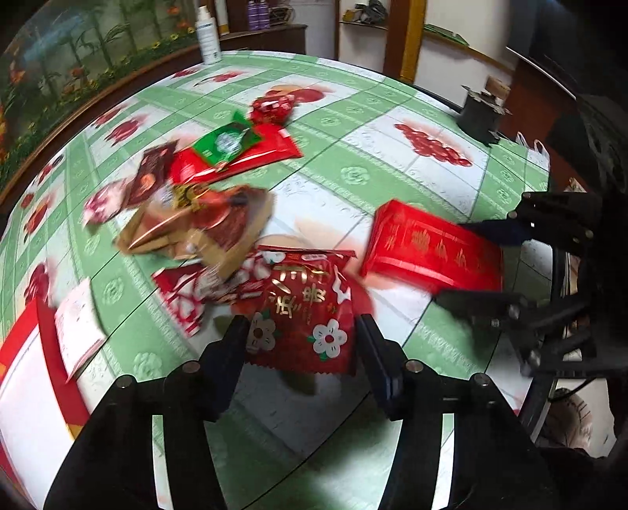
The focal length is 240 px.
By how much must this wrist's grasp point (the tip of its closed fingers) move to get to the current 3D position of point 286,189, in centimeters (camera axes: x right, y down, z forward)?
(-1.1, -8.5, 4.5)

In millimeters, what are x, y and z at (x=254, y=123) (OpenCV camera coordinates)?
(-46, -129, 204)

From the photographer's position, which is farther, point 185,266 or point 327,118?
point 327,118

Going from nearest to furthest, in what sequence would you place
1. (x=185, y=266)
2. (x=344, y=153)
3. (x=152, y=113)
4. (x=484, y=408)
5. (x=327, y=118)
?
(x=484, y=408) < (x=185, y=266) < (x=344, y=153) < (x=327, y=118) < (x=152, y=113)

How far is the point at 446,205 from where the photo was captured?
16.6 cm

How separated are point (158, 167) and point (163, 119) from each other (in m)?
0.166

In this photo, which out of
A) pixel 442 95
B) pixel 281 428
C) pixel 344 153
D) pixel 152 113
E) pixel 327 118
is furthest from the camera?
pixel 442 95

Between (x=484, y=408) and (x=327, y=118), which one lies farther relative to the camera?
(x=327, y=118)

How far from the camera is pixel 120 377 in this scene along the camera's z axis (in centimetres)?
6.1

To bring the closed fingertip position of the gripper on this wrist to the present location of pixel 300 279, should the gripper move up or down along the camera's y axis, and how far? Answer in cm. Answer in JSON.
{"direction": "up", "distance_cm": 2.4}

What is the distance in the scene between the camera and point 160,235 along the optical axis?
0.121 metres

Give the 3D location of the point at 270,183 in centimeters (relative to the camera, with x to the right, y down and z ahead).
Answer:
(-2.4, -5.7, 17.9)

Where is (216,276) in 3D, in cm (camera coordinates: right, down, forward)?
(-4.1, 0.9, 11.0)

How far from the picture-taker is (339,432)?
0.096m

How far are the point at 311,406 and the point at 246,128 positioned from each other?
0.633 ft

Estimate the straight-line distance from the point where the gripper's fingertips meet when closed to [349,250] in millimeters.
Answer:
51

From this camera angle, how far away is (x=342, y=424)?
98mm

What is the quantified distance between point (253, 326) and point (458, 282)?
0.372ft

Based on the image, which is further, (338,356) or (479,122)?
(479,122)

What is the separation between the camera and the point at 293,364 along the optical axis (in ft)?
0.336

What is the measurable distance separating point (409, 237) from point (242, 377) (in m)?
0.121

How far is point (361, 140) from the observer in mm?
207

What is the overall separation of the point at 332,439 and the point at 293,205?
14.8cm

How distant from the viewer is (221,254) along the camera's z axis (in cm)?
11.0

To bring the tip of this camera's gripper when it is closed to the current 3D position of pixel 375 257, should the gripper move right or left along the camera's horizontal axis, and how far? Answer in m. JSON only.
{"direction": "right", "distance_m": 0.040}

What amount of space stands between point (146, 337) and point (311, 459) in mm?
117

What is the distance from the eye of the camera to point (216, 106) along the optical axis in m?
0.265
